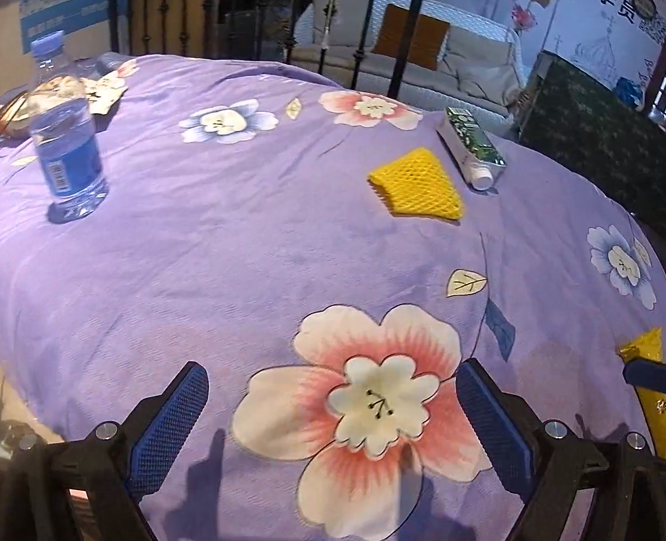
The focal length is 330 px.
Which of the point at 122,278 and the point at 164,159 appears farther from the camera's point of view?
the point at 164,159

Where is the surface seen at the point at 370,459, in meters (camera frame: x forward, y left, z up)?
(0.155, -0.020, -0.103)

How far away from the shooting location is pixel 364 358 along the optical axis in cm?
18.3

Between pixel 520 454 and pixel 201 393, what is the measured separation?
103 mm

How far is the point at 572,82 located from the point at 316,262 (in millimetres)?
2289

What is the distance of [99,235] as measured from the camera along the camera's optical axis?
235 millimetres

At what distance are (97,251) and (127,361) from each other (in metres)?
0.12

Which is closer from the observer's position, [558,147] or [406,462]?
[406,462]

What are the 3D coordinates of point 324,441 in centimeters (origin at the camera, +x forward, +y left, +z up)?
(15.6, 0.5, -9.1)

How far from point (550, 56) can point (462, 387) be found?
7.910 ft

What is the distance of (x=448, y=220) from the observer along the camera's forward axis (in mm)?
319

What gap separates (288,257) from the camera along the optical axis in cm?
24.6

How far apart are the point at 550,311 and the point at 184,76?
675mm

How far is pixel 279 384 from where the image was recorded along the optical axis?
0.557 feet

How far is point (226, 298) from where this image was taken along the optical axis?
209mm

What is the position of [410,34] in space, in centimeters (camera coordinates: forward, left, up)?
(68.5, -20.7, 63.2)

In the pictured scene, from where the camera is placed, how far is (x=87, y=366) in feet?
0.51

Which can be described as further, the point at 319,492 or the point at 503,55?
the point at 503,55

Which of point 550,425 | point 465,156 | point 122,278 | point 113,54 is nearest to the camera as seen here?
point 550,425

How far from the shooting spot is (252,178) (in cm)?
31.4

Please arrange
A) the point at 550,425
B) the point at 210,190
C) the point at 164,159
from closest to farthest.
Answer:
the point at 550,425 < the point at 210,190 < the point at 164,159

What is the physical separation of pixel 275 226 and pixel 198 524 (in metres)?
0.23

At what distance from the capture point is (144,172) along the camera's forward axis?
312 mm
